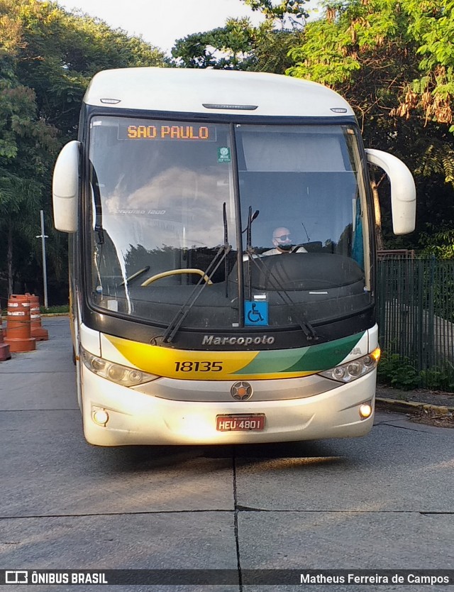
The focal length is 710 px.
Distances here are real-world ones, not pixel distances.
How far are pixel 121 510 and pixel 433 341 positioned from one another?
653 centimetres

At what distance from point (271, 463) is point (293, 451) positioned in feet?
1.68

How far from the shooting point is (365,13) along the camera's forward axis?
16.5m

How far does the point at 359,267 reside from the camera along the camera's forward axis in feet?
20.2

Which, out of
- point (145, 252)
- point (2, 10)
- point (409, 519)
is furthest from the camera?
point (2, 10)

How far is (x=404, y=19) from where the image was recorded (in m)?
16.6

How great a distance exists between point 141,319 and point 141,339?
6.3 inches

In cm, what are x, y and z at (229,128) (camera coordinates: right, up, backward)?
(2, 144, -610)

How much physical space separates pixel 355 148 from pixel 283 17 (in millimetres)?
15750

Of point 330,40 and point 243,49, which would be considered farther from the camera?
point 243,49

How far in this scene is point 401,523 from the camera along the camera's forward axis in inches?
191

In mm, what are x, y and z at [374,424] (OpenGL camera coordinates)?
(1745, -1519, -8328)

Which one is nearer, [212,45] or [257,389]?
[257,389]

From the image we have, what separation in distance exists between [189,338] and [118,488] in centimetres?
135

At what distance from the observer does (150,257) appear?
231 inches

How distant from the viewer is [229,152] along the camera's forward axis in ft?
19.8

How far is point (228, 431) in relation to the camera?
18.7ft

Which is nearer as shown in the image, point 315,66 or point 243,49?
point 315,66

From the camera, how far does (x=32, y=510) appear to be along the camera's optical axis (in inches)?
204

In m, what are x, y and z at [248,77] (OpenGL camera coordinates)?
(0.21, 2.10, -6.79)

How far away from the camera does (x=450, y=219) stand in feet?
77.0

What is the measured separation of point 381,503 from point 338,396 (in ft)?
3.12

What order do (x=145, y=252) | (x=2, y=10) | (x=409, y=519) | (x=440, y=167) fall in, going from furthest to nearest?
(x=2, y=10) > (x=440, y=167) > (x=145, y=252) > (x=409, y=519)
